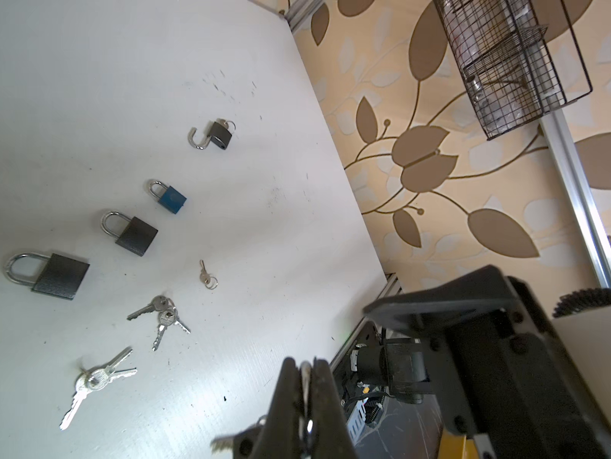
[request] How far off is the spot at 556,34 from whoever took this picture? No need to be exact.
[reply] Somewhere near 17in.
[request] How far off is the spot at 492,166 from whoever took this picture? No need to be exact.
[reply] Somewhere near 22in.
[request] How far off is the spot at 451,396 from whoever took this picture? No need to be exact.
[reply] Somewhere near 6in.
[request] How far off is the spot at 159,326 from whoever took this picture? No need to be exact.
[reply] Somewhere near 11in.
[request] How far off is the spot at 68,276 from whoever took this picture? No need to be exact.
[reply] Somewhere near 9in.
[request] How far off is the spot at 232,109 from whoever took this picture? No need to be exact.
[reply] Somewhere near 17in.
